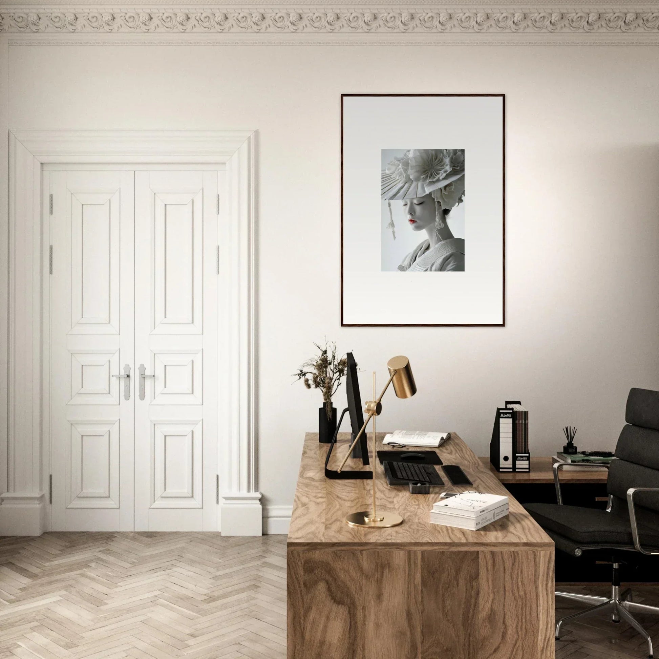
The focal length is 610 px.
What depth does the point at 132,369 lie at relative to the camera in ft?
13.3

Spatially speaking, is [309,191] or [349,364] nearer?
[349,364]

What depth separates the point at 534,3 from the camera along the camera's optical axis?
3.89 meters

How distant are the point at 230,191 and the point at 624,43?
8.90 feet

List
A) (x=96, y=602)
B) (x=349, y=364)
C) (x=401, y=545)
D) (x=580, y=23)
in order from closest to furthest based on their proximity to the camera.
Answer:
(x=401, y=545)
(x=349, y=364)
(x=96, y=602)
(x=580, y=23)

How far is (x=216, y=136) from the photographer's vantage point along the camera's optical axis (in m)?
3.92

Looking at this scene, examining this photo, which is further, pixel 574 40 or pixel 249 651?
pixel 574 40

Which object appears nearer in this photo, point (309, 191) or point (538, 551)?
point (538, 551)

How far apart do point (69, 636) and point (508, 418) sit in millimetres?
2440

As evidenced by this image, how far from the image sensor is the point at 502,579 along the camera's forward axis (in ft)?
5.99

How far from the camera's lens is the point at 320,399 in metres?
4.00

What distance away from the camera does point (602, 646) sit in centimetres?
267

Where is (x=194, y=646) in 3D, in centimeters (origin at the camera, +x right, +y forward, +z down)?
(-58, 264, 136)

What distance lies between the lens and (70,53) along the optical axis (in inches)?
155

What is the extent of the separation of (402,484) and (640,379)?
234cm

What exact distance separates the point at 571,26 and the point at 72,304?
3.70m

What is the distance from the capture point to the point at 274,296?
3.98m

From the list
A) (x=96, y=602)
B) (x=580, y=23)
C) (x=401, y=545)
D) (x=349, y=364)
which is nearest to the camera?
(x=401, y=545)

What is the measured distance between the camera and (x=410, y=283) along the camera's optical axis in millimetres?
3959

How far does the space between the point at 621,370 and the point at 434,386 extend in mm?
1213

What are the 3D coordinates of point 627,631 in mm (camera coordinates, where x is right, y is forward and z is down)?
(1361, 2799, 1379)

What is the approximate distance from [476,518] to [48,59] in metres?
3.82

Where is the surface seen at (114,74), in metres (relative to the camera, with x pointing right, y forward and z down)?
(-1.38, 3.93, -1.64)
